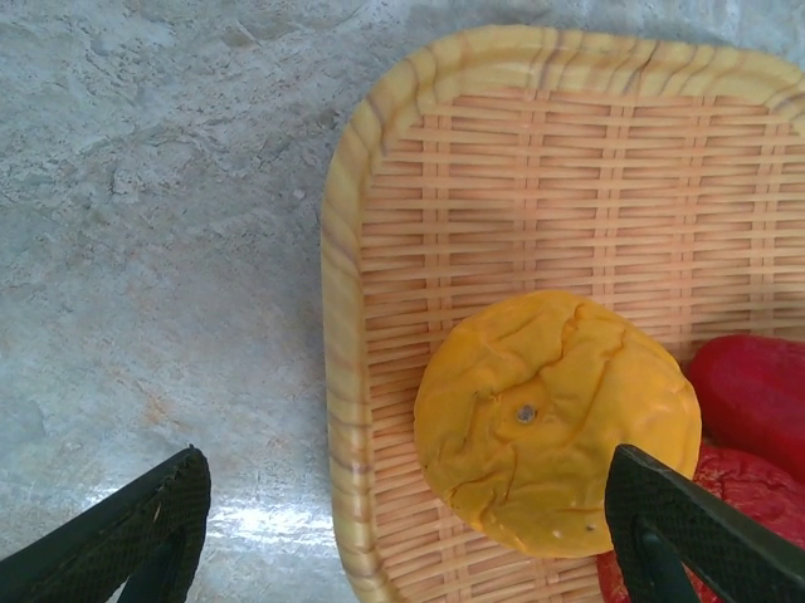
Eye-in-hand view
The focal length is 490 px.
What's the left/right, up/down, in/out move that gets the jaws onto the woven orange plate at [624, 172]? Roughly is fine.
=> 7 cm to the right; 4 cm up; 10 cm forward
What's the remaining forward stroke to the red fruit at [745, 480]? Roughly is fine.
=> 3 cm
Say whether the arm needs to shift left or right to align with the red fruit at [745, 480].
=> right
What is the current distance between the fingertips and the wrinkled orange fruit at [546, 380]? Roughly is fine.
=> 4 cm
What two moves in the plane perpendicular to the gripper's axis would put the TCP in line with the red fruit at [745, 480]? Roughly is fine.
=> 10 cm to the right; 4 cm down
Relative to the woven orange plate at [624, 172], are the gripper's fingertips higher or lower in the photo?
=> lower
